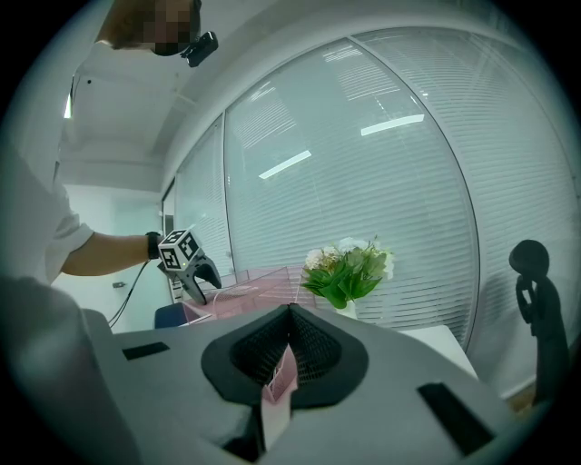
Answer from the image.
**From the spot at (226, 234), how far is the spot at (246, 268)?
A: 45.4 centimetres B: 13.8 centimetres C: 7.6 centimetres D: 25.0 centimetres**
D

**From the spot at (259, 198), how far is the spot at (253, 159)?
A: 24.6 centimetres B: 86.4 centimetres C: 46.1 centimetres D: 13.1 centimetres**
A

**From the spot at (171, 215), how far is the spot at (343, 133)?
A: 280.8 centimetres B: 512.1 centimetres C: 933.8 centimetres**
A

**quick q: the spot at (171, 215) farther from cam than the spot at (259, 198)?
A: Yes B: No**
A

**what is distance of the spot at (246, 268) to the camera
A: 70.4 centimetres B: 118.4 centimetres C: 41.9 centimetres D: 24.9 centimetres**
A

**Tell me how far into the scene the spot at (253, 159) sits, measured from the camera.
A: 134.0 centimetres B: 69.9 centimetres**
B

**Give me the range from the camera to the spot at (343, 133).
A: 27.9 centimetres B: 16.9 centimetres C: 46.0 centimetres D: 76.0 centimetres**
C

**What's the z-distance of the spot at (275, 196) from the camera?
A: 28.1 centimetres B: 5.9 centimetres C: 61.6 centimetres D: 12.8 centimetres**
C

